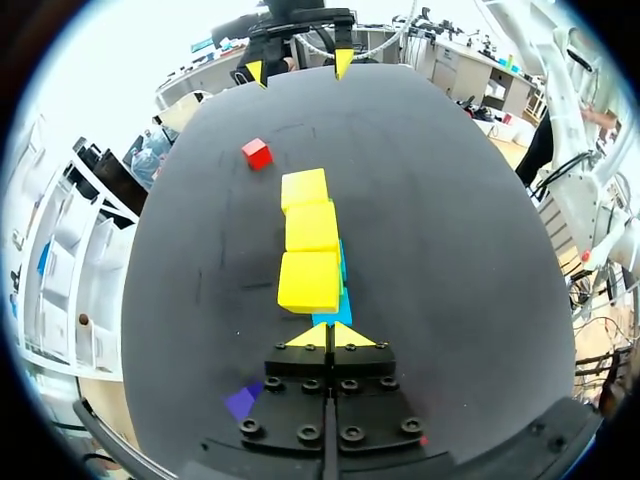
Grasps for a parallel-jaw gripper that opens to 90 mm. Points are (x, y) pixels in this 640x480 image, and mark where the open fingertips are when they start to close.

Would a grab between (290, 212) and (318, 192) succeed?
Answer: No

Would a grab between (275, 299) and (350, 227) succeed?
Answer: Yes

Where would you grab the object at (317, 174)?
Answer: [[282, 253], [354, 244]]

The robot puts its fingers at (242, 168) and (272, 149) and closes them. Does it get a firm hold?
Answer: Yes

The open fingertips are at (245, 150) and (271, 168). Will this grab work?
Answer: Yes

